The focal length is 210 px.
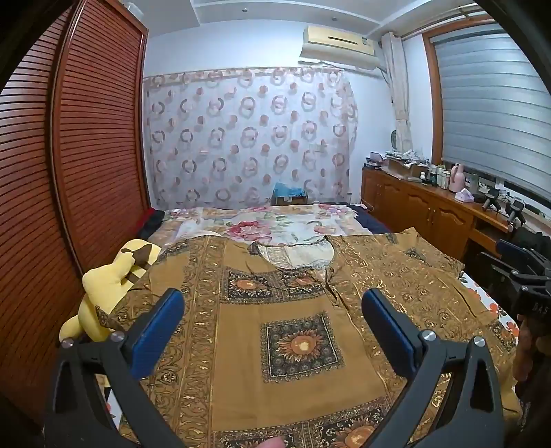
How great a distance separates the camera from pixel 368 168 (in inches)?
84.65

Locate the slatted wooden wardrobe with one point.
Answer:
[69,172]

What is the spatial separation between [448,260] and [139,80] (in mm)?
1655

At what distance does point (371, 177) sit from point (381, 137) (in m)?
0.567

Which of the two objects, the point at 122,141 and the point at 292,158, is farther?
the point at 292,158

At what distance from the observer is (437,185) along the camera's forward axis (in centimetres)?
143.8

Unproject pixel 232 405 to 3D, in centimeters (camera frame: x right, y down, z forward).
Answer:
(-4.4, 19.1, 16.8)

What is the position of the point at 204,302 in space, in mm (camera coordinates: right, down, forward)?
(-107, 113, 302)

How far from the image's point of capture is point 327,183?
7.331 feet

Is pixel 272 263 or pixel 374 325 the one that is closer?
pixel 374 325

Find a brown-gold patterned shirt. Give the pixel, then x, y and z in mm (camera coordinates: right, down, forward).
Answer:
(276, 310), at (4, 125, 309)

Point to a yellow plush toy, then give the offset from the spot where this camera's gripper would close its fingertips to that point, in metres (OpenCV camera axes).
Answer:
(107,289), offset (-0.409, 0.115, 0.256)

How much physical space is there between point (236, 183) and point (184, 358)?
2.050 m

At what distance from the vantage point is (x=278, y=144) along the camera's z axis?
2.056 m

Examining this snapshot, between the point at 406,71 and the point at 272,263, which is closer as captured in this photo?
the point at 272,263

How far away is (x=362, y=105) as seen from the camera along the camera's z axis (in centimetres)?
195.6

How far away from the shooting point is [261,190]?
2.211m

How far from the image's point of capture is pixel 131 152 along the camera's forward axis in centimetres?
97.0

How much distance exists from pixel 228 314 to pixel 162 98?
2.286 meters

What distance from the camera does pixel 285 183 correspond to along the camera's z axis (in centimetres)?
221.7

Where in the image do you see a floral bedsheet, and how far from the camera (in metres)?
(276, 224), 1.317 metres
